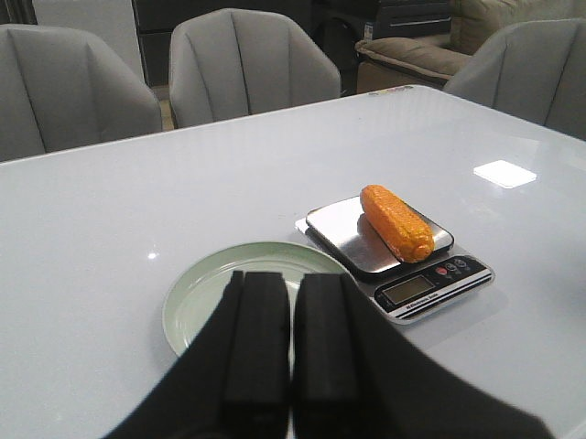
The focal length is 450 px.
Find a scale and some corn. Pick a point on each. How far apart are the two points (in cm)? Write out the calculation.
Scale: pixel (407, 292), depth ≈ 46.8 cm
Corn: pixel (406, 233), depth ≈ 47.0 cm
Gap in the image plane ≈ 6.1 cm
Depth gap = 47.0 - 46.8 = 0.2 cm
Straight-line distance = √(gap in the image plane² + depth gap²) = √(6.1² + 0.2²) = 6.1 cm
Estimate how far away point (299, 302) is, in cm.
10.6
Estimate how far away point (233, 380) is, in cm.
7.5
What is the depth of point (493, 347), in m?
0.436
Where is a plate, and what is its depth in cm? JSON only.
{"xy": [194, 296], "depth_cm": 47.2}
